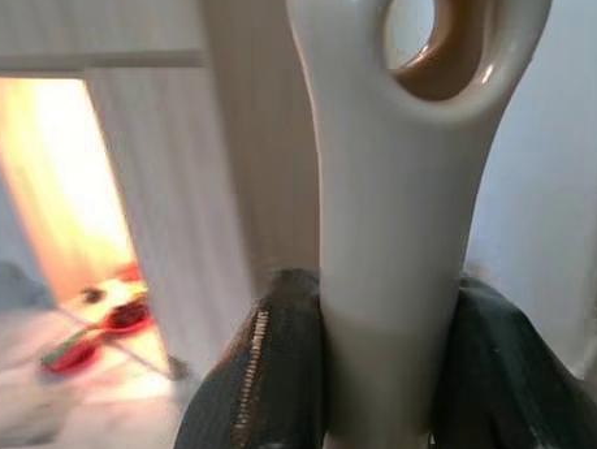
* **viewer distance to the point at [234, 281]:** 958mm
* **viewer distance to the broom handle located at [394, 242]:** 67mm
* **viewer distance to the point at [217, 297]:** 1022mm
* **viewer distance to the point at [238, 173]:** 867mm
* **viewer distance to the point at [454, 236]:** 70mm
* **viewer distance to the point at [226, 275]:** 968mm
